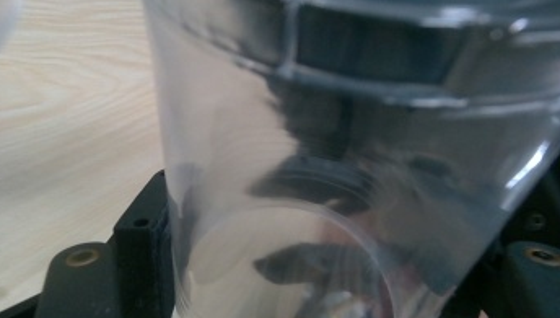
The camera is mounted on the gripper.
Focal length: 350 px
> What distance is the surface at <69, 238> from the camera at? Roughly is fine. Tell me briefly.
Its depth is about 0.18m.
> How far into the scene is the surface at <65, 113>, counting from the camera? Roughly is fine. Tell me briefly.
Around 0.21m.
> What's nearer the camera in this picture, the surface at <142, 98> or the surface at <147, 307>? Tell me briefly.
the surface at <147, 307>
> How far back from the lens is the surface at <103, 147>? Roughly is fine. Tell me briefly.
That's 0.22m.
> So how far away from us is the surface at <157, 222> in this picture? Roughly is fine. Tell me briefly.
It's roughly 0.07m from the lens.
